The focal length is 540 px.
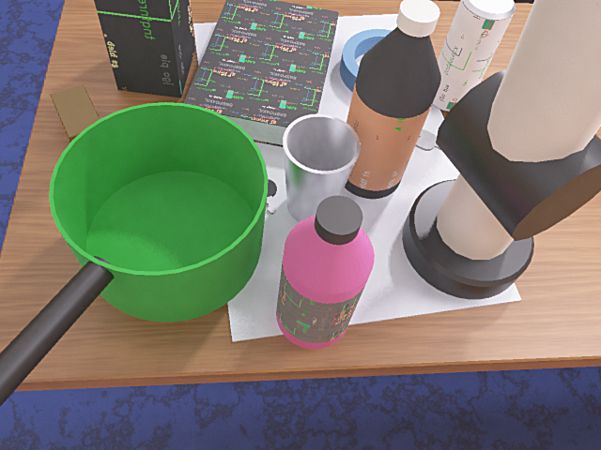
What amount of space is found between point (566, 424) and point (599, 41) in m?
1.074

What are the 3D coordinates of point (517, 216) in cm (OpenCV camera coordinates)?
(15.2, -0.6, 38.0)

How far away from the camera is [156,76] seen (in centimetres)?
58.6

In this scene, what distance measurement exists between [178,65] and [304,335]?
0.323m

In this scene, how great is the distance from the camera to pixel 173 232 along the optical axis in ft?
1.676

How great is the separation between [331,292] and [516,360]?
21.6 centimetres

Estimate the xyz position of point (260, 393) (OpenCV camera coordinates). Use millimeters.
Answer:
(-82, 346, 1111)

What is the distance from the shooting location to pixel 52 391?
107.7 cm

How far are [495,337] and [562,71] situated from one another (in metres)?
0.267

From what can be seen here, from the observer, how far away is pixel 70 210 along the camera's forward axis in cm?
45.8

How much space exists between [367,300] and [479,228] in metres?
0.118

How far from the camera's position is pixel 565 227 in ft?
1.843

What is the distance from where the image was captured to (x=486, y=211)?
431mm

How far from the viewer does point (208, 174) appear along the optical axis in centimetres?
54.8

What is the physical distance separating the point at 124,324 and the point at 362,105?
278mm

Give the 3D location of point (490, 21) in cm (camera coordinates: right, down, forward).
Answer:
(18.3, -19.7, 52.3)

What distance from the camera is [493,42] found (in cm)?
54.8

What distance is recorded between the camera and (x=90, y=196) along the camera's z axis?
49.4 cm
